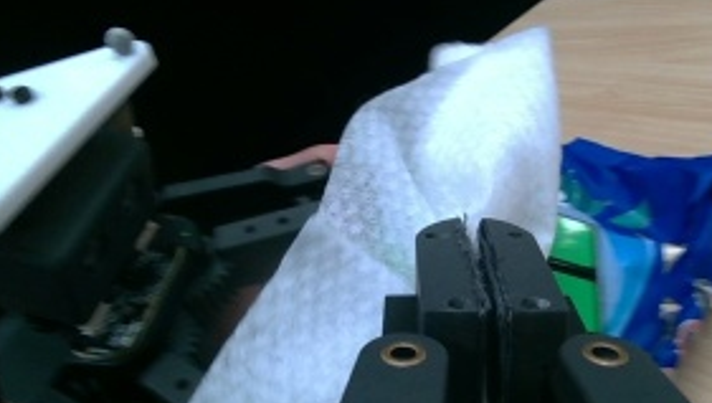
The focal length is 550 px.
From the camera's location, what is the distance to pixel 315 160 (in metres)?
0.195

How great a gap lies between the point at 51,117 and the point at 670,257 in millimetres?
225

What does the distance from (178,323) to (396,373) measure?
103 millimetres

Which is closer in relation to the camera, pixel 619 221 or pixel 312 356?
pixel 312 356

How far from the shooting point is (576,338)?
0.231 ft

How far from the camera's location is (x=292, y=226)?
168mm

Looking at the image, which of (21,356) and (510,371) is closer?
(510,371)

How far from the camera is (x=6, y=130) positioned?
119 millimetres

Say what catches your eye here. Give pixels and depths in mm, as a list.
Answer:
- white wipe (396, 244): 111 mm

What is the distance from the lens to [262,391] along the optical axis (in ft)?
0.346

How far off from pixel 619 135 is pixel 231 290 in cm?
28.5

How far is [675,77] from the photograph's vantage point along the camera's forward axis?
0.366 metres

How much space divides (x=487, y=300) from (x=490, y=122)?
0.051 m

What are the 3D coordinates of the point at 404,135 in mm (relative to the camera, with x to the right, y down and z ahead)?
(12, -16, 131)

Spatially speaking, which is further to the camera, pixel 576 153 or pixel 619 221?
pixel 576 153

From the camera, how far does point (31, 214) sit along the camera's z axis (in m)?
0.120

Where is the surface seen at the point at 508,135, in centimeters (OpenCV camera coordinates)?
(3.3, -1.4, 11.8)

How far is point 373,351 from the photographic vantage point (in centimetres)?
6.9
